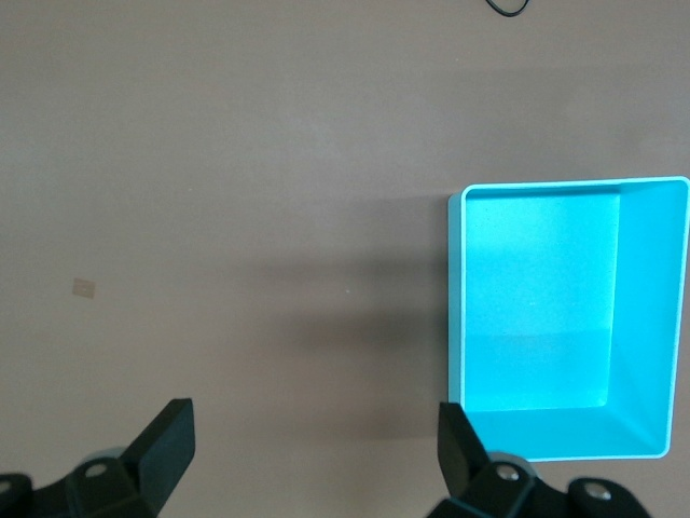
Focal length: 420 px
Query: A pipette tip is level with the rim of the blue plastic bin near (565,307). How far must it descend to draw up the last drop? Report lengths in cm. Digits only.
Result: 10.1
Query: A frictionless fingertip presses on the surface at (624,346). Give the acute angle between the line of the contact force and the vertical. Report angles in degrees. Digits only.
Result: 89
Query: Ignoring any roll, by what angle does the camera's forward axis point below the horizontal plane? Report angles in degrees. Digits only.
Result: 81
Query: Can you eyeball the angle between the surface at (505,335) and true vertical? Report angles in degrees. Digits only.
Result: 89
